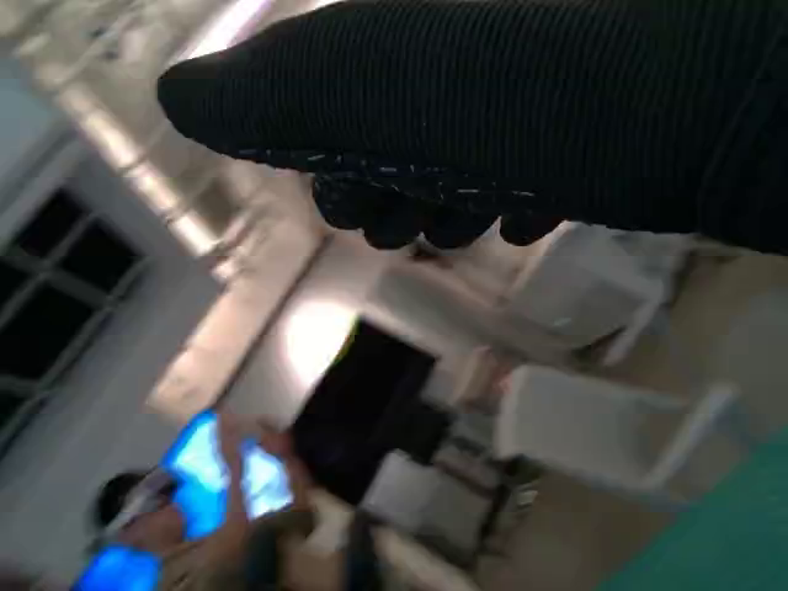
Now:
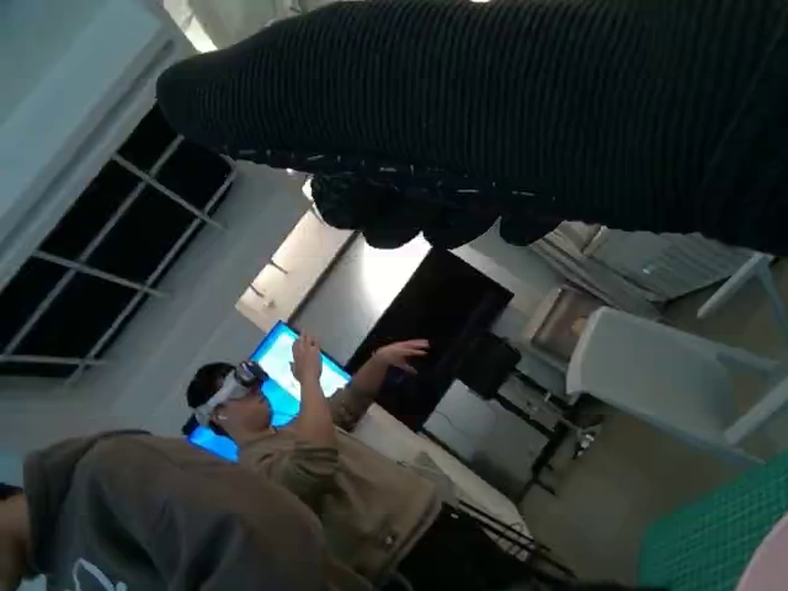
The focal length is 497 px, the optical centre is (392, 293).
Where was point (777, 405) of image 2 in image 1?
[691, 445]
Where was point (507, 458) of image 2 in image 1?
[452, 527]
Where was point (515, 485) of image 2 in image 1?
[463, 554]
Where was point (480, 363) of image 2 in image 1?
[414, 431]
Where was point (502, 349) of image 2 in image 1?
[435, 413]
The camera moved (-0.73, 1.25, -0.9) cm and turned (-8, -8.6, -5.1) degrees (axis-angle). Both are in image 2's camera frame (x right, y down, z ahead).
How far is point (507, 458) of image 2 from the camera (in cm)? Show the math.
Match in image 1: (452, 527)
Lens distortion: small
With the camera's turn undone = (452, 527) rotated by (8, 8.6, 5.1) degrees = (506, 459)
Parallax in x = 506 − 507 = -1 px, too small to triangulate
Depth ≈ 432.6 cm
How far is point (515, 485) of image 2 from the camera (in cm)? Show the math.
Match in image 1: (463, 554)
Lens distortion: small
With the camera's turn undone = (463, 554) rotated by (8, 8.6, 5.1) degrees = (514, 485)
Parallax in x = 514 − 515 = -1 px, too small to triangulate
Depth ≈ 429.7 cm
